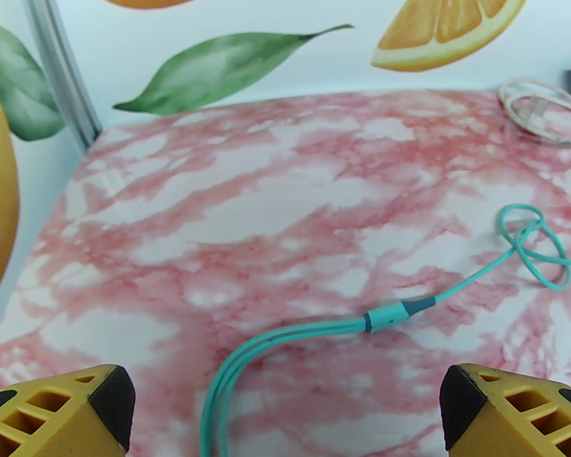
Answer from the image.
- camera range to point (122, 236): 26.1 centimetres
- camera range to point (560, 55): 32.5 centimetres
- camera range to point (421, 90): 35.9 centimetres
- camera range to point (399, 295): 19.6 centimetres
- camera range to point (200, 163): 31.2 centimetres
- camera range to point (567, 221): 20.7 centimetres
